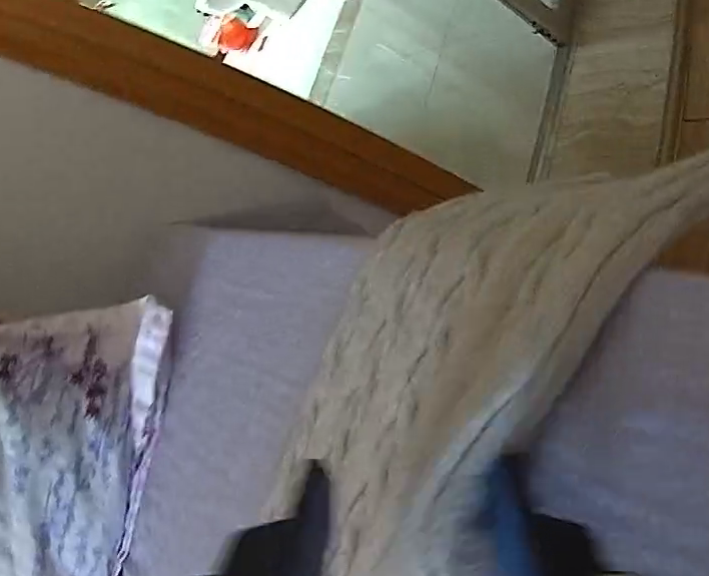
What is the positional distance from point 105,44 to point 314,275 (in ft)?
1.066

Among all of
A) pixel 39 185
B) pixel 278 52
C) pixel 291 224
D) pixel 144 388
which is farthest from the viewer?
pixel 278 52

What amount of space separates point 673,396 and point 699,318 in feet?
0.061

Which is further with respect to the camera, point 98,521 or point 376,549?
point 98,521

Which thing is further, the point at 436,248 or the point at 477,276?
the point at 436,248

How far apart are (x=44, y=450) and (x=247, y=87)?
1.116 ft

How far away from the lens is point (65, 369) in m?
0.314

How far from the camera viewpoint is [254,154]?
1.691ft

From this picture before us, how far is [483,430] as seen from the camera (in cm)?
14.2

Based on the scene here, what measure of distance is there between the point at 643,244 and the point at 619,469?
0.178 feet

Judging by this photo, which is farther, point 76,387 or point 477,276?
point 76,387

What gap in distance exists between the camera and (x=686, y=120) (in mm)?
883

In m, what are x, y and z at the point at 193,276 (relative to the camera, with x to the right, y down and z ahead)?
(-0.105, -0.008, 0.392)

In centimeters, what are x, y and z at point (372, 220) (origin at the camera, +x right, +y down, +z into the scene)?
(1.6, -6.3, 57.2)

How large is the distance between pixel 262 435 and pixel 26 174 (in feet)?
1.047

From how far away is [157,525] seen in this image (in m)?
0.316

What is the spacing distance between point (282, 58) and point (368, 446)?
5.907ft

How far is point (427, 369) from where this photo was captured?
0.567 feet

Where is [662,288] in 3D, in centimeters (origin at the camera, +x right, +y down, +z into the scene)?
(7.2, -0.1, 13.1)

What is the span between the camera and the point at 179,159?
0.488 meters

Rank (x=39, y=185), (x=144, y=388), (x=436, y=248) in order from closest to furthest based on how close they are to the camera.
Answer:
(x=436, y=248), (x=144, y=388), (x=39, y=185)

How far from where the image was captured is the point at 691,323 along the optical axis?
0.400ft

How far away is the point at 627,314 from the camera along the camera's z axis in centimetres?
13.7
